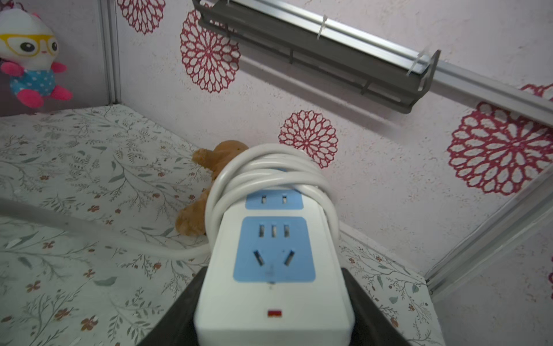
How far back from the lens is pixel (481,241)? About 44.3 centimetres
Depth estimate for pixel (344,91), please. About 46.9 centimetres
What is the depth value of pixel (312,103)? About 50.9 centimetres
